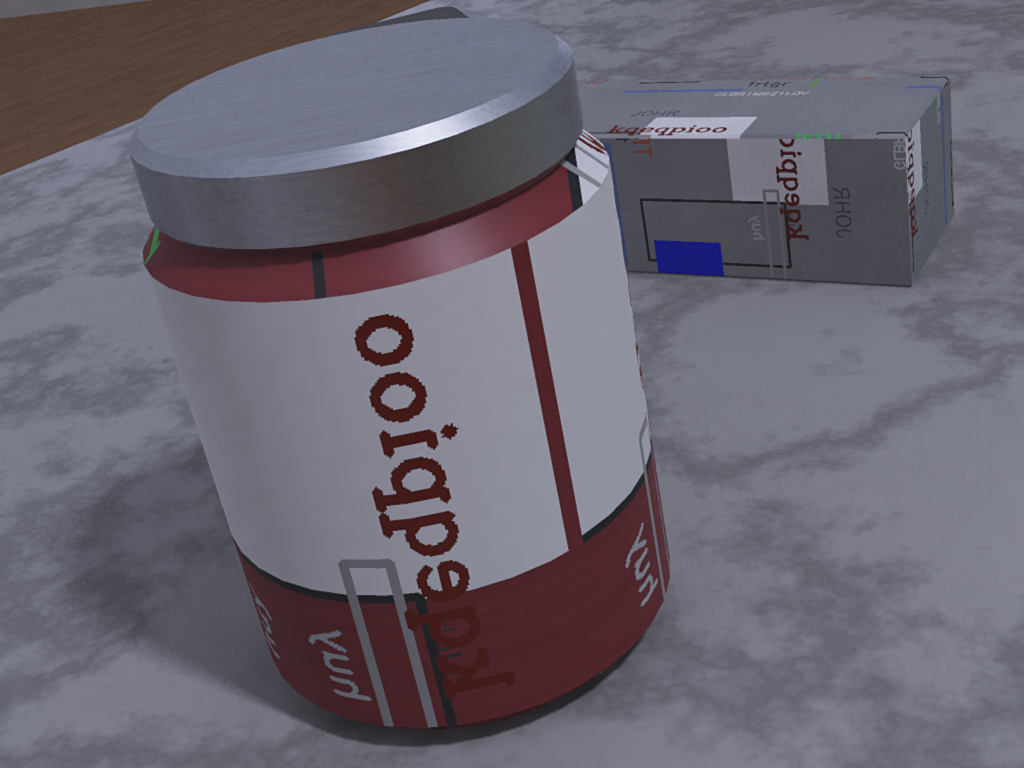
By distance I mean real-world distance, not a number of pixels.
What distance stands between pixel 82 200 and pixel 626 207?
0.26 metres

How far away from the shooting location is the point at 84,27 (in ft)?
13.99

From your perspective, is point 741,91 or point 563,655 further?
point 741,91

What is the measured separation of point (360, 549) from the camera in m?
0.22

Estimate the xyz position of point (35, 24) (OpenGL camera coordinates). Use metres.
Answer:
(-1.511, 1.140, -4.453)

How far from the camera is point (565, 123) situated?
0.21m

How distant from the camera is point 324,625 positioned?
0.23m

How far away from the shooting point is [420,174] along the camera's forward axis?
197 mm

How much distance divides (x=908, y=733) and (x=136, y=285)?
31.5 centimetres

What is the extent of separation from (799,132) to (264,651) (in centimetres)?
18.8

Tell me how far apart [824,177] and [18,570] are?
0.714 ft

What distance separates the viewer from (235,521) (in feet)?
0.78

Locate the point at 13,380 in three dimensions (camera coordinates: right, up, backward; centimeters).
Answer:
(-14.6, 0.1, -41.3)

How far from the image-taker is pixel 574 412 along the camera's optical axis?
22.2 centimetres

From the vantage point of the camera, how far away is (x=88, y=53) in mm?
3920

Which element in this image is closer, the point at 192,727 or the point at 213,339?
the point at 213,339

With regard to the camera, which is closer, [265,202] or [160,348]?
[265,202]
